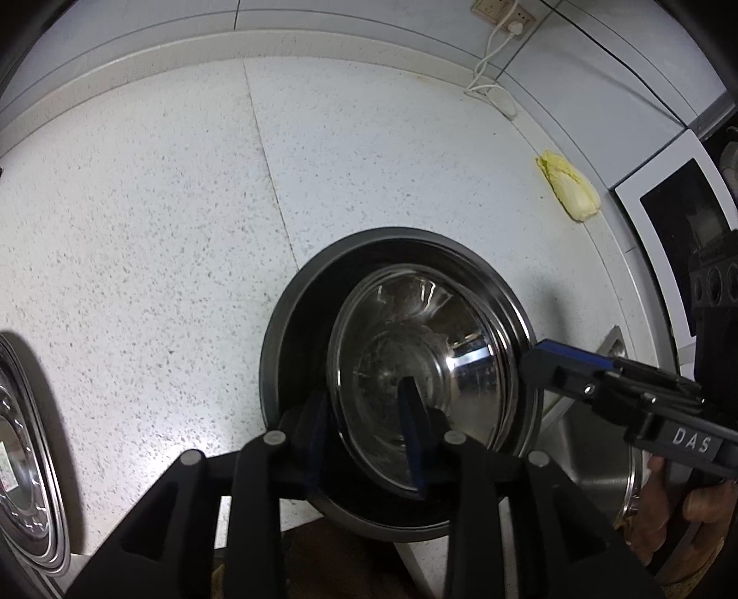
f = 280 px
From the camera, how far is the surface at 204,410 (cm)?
14.2
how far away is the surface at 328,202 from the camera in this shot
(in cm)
21.8
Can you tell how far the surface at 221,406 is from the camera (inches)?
5.8
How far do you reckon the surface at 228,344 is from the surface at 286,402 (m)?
0.070
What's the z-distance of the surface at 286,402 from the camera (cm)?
11.5
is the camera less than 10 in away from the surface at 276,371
yep
